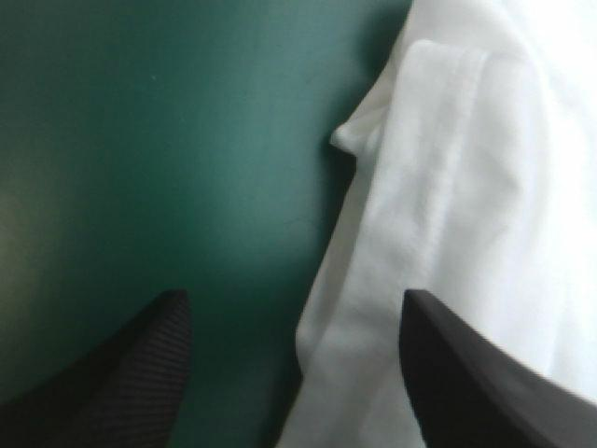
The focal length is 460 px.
Q: From where the camera stands, is pixel (184, 357) or pixel (108, 56) closer?
A: pixel (184, 357)
Q: From where the camera stands, is pixel (56, 340) or pixel (298, 128) closer?
A: pixel (56, 340)
Q: Please give distance of pixel (108, 56) from pixel (289, 167). [cm]
A: 6.8
